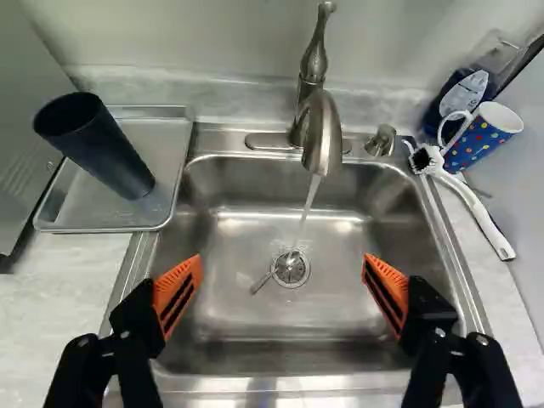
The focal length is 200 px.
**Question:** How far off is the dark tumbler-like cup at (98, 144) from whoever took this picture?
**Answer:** 27.7 centimeters

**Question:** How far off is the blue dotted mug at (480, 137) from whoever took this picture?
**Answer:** 39.1 centimeters

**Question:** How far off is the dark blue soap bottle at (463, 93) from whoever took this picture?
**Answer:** 40.9 centimeters

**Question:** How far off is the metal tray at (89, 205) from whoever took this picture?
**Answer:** 38.2 centimeters

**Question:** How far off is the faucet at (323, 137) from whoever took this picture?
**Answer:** 23.8 centimeters

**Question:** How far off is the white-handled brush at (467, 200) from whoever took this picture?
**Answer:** 44.1 centimeters

